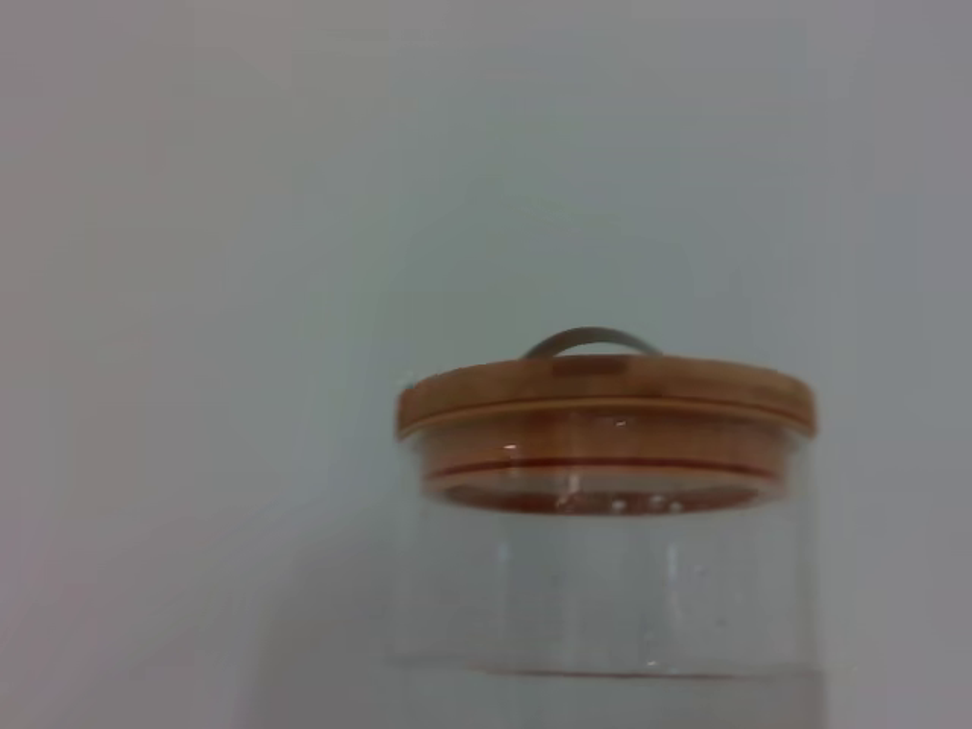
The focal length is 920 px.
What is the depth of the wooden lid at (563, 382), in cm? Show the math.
Physical size ~ 12.2 cm
Endpoints: (418, 383), (800, 381)
Apparent size = sqrt((800 - 418)**2 + (383 - 381)**2) = 382 px
Distance from the camera = focal length * physical size / apparent size = 920 * 12.2 / 382 = 29.4 cm
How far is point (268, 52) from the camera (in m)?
0.481
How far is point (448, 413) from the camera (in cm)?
29.4
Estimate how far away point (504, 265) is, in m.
0.481
